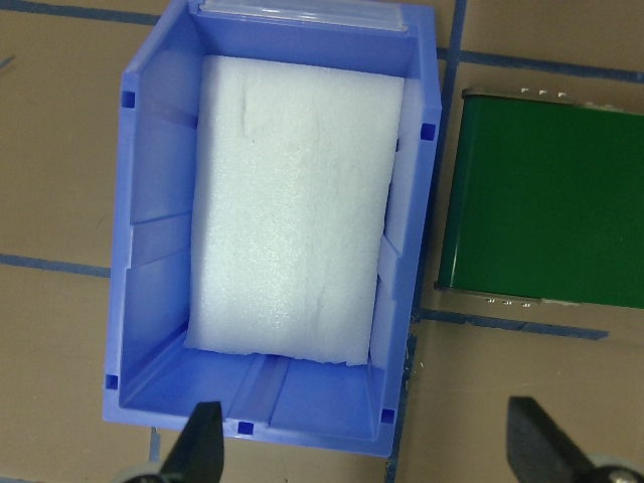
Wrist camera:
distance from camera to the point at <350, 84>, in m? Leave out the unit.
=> 0.398
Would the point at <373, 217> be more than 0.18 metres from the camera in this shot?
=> Yes
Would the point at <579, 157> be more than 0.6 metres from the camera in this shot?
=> No
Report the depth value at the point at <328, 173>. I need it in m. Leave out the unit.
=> 0.408
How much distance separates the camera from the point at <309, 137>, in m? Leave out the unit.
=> 0.404
